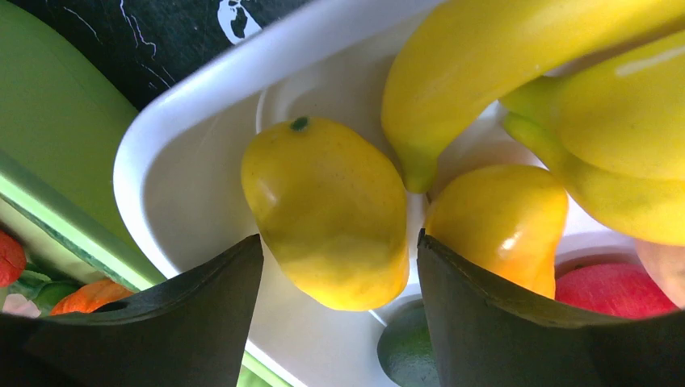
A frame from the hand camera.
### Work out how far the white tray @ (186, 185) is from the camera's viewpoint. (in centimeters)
11.2 cm

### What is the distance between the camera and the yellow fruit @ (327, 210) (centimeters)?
11.9 cm

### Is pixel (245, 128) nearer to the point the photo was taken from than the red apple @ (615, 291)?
yep

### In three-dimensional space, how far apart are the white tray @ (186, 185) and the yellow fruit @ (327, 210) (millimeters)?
46 mm

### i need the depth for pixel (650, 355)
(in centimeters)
4.0 cm

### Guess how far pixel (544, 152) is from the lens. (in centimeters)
12.4 cm

